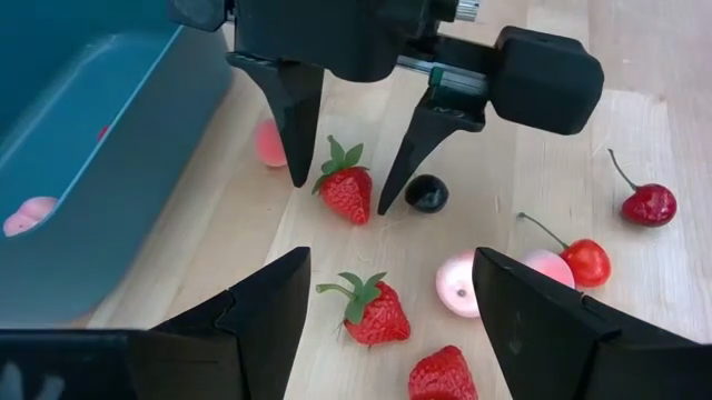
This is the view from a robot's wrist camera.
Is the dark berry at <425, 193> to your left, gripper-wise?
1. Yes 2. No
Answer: 2
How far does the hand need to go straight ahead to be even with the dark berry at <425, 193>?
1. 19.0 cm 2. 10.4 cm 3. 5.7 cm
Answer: 2
